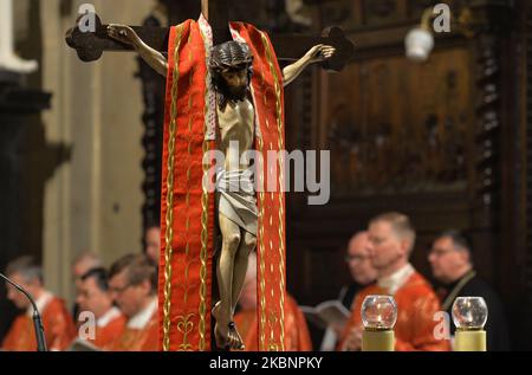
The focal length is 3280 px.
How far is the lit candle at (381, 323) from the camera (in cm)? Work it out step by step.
Edge pixels: (379, 295), (379, 351)
Physical size: about 15.9 cm
Apparent size = 351 - 295 = 56 px
Depth = focal length * physical size / apparent size = 3280 * 15.9 / 56 = 931.3 cm
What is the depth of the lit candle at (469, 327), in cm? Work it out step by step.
Edge pixels: (469, 296), (469, 351)
Physical size: about 15.8 cm
Apparent size = 351 - 296 = 55 px
Depth = focal length * physical size / apparent size = 3280 * 15.8 / 55 = 942.3 cm
